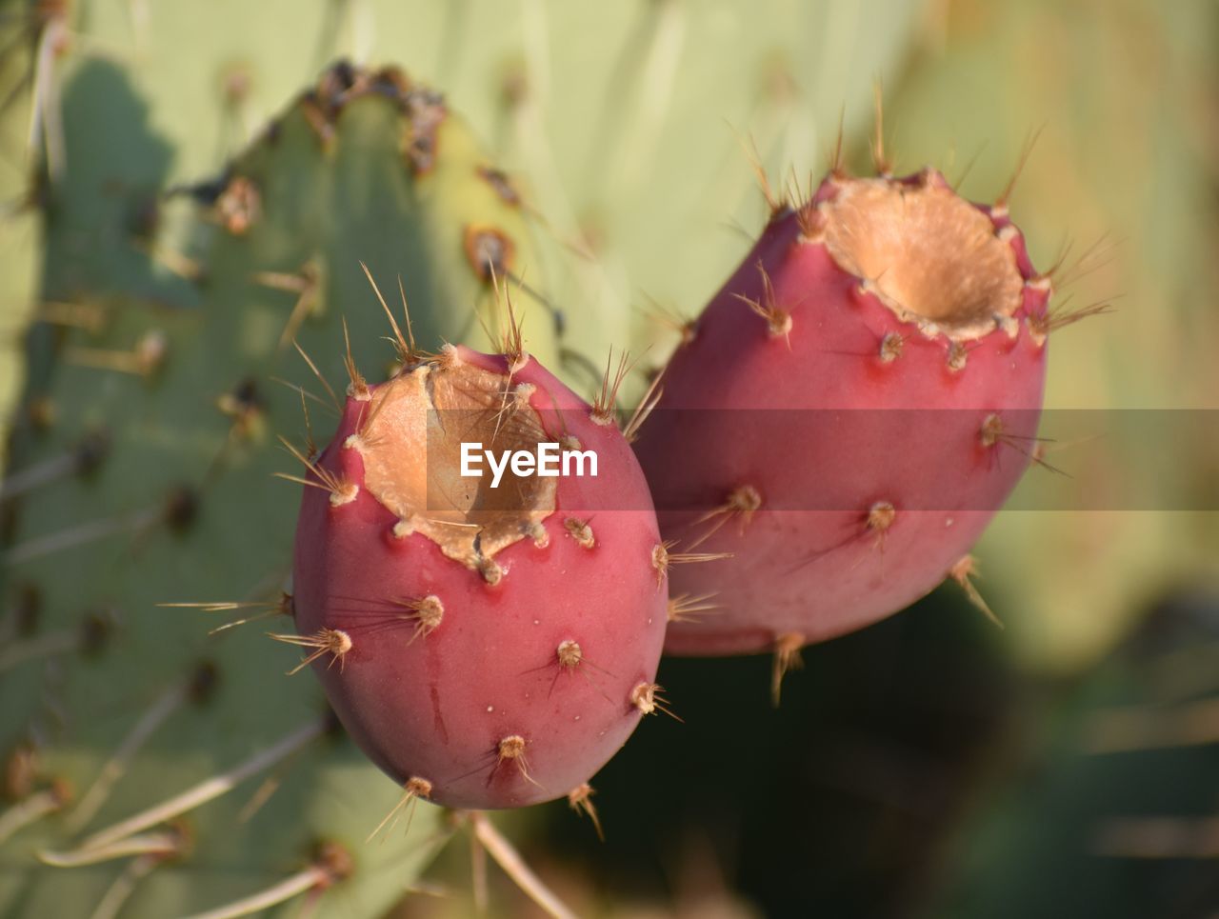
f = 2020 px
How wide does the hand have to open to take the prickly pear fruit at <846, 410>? ~0.040m
